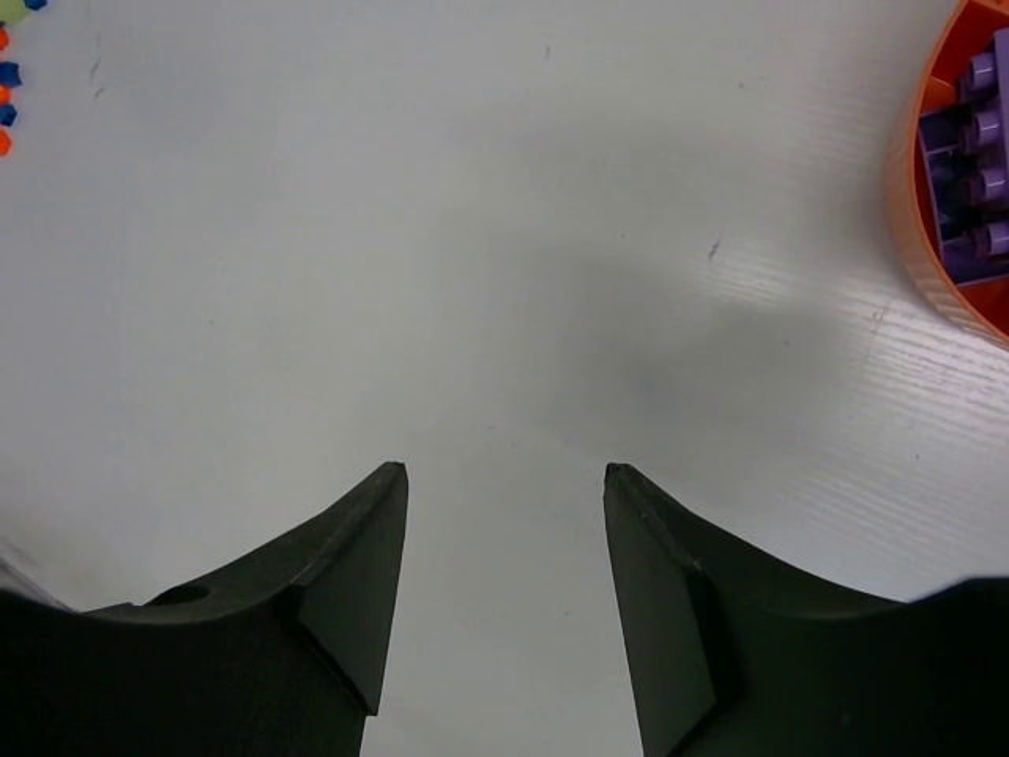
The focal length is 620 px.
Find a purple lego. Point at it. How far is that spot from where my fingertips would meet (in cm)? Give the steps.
Where the fingertips would meet: pixel (504, 476), depth ≈ 14.9 cm
Purple lego: pixel (962, 137), depth ≈ 18.9 cm
Forward = object depth − fingertip depth = 18.9 − 14.9 = 4.0 cm
Right of the fingertips ≈ 14.0 cm
Down from the fingertips ≈ -9.8 cm
Straight-line distance = √(forward² + right² + down²) = √(4.0² + 14.0² + (-9.8)²) = 17.6 cm
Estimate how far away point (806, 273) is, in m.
0.284
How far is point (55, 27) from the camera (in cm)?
46.9
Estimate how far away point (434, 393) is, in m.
0.377
